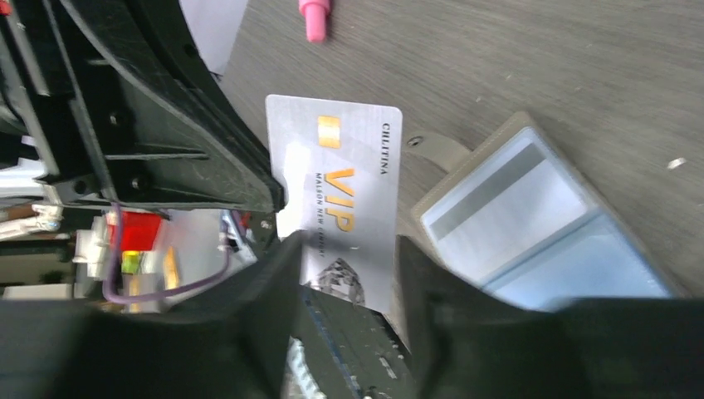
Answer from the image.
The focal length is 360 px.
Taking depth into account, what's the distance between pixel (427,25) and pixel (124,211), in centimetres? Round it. 69 cm
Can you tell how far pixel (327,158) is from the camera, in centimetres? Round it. 13 cm
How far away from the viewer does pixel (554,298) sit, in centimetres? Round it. 18 cm
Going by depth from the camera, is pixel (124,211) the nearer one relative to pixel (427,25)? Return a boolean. false
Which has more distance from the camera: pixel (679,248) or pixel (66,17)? pixel (679,248)
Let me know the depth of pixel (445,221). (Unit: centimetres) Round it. 24 cm
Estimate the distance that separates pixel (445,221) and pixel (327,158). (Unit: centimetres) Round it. 14 cm
